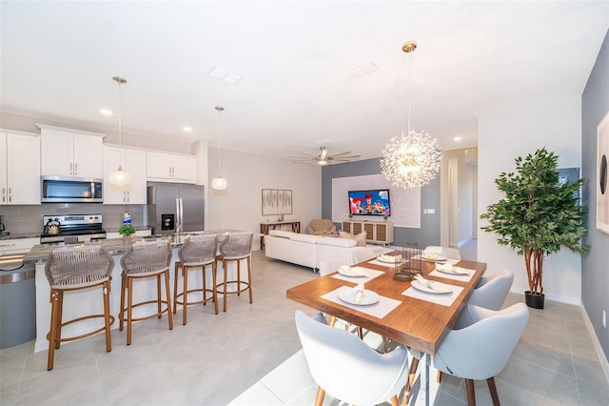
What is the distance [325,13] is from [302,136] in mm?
3440

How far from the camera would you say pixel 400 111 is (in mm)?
3844

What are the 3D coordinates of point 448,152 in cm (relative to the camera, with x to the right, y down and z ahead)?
(429, -151, 729)

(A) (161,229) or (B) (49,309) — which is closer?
(B) (49,309)

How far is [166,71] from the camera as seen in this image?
267 centimetres

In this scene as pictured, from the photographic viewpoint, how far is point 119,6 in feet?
5.87

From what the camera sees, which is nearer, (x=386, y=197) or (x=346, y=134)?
(x=346, y=134)

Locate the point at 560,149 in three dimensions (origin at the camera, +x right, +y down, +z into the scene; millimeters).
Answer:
(3618, -758, 3461)

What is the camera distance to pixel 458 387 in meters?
1.90

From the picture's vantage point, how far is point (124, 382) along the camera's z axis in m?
1.96

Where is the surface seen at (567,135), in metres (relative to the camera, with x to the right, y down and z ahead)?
(3.67, -0.94, 3.42)

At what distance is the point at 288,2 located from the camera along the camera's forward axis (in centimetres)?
176

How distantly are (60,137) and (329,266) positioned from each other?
4845 mm

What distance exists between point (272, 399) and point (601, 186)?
341 cm

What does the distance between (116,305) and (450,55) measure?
4.43 meters

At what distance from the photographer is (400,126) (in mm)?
4621

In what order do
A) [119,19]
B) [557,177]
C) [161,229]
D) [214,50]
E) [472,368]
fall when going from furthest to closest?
[161,229]
[557,177]
[214,50]
[119,19]
[472,368]

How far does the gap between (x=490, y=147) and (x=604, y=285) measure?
244cm

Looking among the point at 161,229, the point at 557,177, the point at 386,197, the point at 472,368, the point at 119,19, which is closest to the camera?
the point at 472,368

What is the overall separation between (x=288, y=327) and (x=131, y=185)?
4093 millimetres

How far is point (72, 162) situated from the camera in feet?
13.6

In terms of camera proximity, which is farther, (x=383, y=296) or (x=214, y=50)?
(x=214, y=50)

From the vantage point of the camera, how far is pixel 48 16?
1.90 m
